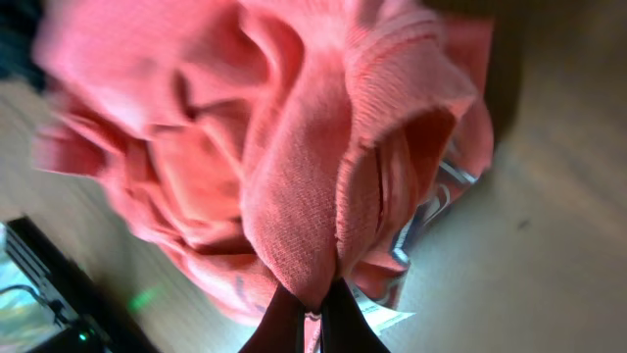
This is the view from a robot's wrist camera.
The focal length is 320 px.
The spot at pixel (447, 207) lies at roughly 0.187 m from the camera.
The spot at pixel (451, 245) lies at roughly 0.191 m from the camera.
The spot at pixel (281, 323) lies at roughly 0.063 m from the camera.
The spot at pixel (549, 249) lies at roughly 0.169 m from the camera.
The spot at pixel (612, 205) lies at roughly 0.153 m from the camera.
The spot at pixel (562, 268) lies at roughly 0.168 m from the camera.
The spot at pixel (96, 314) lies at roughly 0.382 m from the camera.
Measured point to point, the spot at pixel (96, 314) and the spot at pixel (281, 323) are 0.432 m apart.
